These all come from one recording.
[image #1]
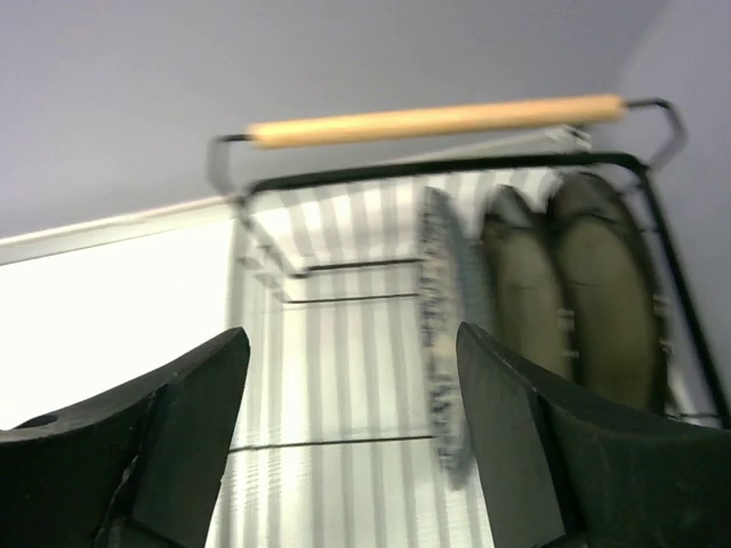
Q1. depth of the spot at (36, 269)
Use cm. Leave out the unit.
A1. 49.4

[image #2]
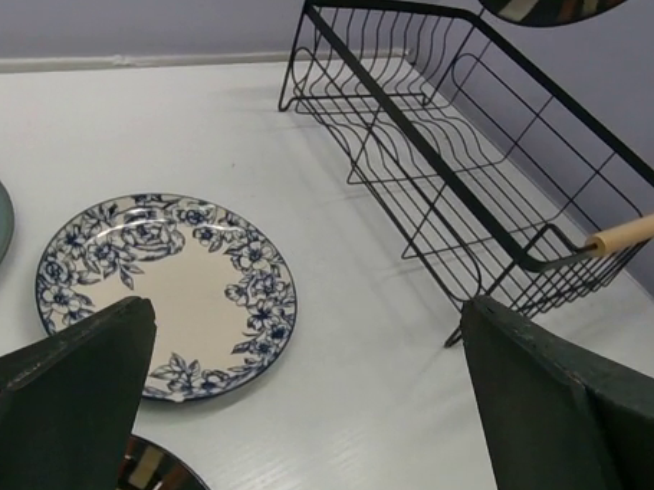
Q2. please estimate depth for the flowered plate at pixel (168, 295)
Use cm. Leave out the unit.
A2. 48.7

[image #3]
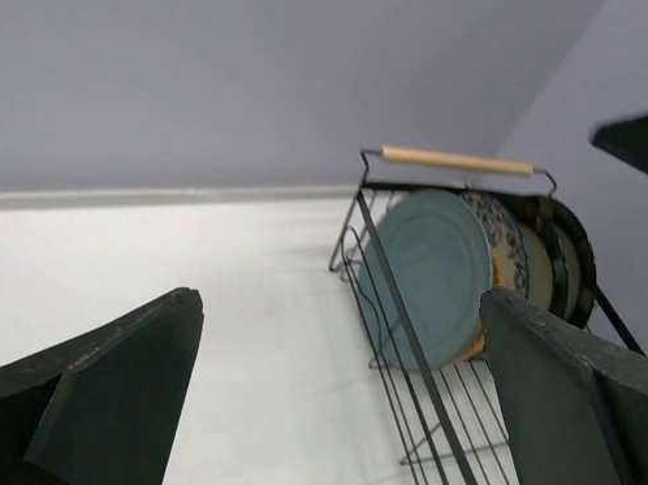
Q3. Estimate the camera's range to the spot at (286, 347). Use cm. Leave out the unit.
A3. 62.2

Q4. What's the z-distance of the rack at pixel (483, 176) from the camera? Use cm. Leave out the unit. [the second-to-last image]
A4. 82.1

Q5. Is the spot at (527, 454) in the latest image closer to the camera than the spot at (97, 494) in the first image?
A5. No.

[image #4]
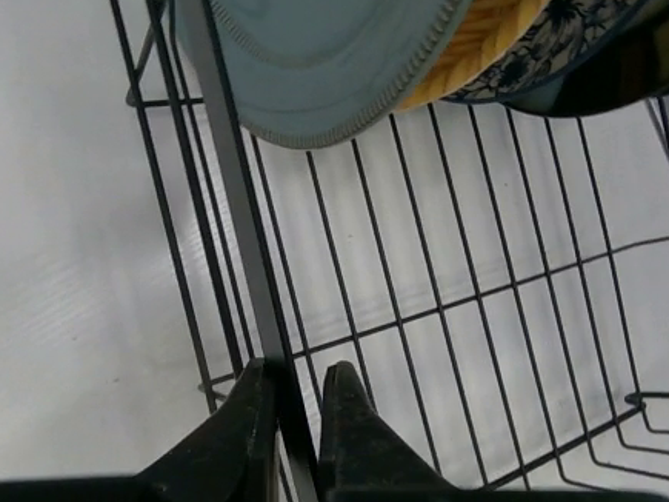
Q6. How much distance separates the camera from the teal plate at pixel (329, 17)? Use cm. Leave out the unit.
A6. 18.3

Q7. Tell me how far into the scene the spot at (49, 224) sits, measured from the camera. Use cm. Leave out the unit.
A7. 23.7

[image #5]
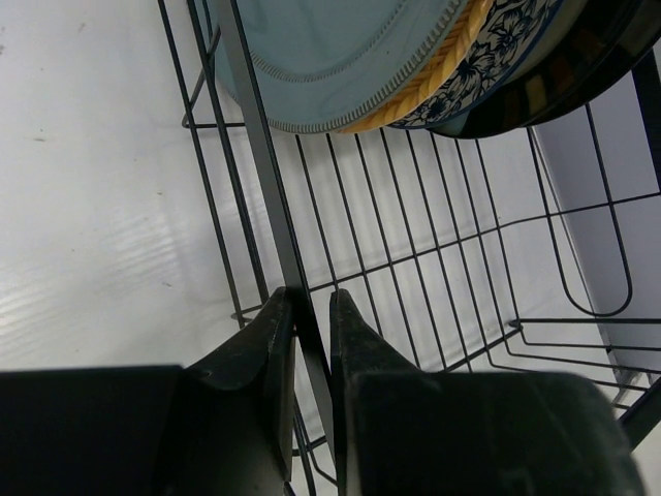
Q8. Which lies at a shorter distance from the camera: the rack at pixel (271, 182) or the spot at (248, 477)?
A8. spot at (248, 477)

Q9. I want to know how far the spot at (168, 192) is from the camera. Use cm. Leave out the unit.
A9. 24.8

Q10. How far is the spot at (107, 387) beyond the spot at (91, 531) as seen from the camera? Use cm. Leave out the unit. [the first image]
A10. 37.4

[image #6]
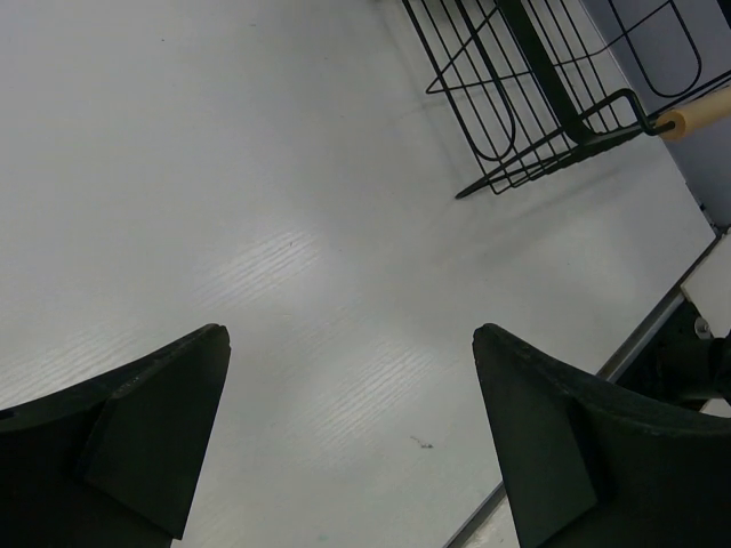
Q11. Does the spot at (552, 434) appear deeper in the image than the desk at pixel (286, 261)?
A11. No.

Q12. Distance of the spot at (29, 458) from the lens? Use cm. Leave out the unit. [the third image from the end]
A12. 22.1

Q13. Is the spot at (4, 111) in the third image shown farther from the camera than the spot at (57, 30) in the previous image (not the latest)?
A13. Yes.

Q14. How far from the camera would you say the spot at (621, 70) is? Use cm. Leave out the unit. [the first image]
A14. 45.3

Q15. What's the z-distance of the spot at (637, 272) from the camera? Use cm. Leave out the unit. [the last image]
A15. 52.2

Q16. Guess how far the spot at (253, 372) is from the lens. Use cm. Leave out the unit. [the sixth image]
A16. 32.1

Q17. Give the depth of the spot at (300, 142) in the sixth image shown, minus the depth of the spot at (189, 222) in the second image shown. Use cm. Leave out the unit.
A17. -16.9

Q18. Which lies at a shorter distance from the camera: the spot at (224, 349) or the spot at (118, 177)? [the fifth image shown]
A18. spot at (224, 349)

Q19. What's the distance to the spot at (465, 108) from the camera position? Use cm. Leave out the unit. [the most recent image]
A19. 46.1

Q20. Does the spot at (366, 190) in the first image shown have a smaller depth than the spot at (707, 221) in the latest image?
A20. Yes.

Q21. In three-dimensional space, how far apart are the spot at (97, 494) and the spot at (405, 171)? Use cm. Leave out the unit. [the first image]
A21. 30.4

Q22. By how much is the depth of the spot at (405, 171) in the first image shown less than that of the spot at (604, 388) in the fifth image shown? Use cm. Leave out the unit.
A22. 14.1

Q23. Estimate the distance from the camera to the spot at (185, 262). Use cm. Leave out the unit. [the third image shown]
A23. 66.4

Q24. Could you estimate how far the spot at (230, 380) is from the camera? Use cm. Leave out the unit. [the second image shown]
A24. 44.4

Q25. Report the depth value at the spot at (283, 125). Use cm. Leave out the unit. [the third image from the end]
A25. 21.1

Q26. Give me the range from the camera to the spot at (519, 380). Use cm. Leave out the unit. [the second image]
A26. 10.3

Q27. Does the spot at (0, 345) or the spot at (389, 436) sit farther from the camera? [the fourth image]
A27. spot at (0, 345)

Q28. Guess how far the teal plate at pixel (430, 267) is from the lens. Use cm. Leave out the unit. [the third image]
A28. 57.6

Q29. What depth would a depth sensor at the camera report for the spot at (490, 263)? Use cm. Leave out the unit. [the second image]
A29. 68.2

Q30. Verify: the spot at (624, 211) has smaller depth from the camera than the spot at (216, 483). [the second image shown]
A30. No.

